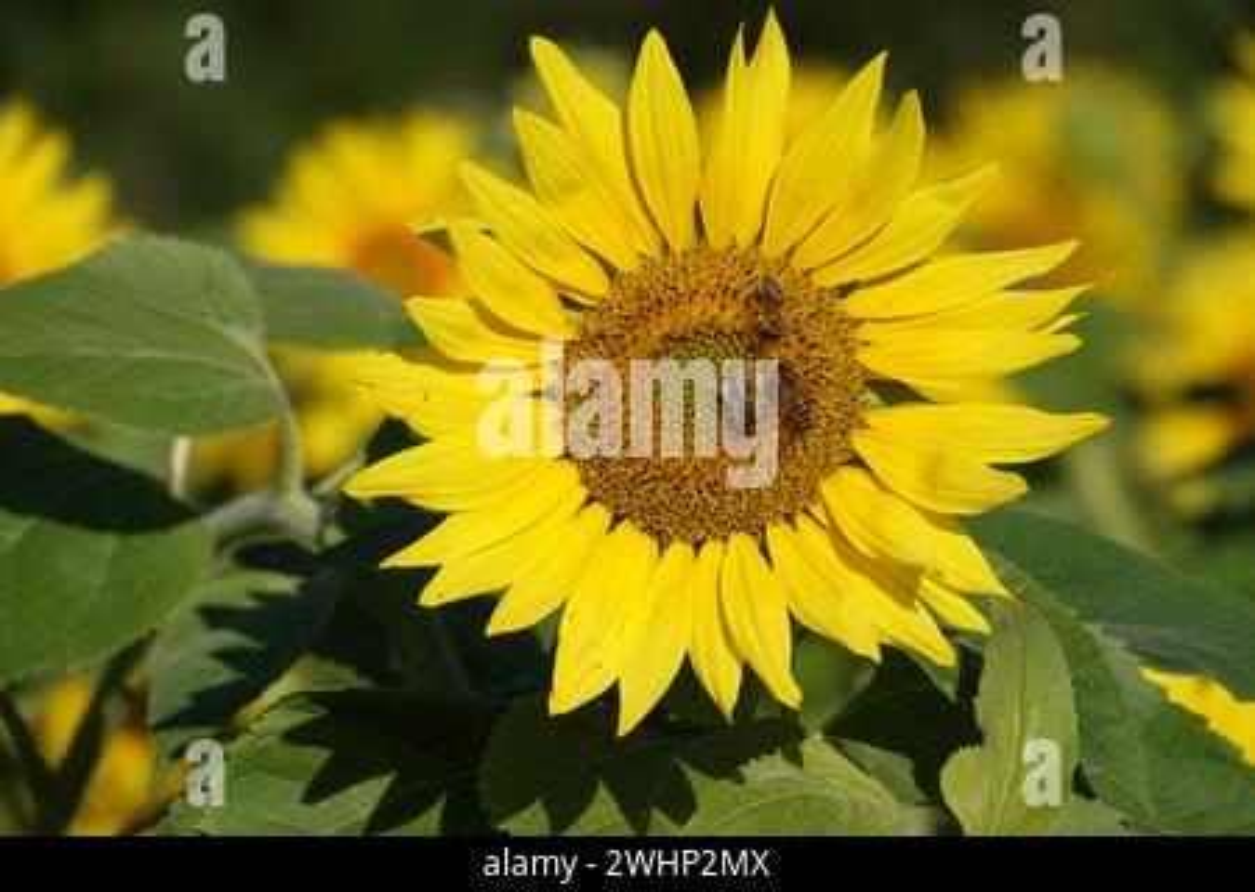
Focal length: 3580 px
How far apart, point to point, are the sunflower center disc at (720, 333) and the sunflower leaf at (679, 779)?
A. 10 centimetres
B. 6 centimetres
A.
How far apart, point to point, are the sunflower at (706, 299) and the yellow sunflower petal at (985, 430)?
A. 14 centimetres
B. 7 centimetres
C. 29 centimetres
B.
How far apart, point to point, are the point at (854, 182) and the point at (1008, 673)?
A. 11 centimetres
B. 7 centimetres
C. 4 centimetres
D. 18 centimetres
A.
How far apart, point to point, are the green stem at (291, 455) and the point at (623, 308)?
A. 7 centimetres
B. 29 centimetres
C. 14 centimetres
C.
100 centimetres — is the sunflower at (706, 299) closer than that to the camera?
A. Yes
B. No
A.
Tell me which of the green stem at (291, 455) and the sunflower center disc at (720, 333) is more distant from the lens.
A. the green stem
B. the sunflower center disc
A.
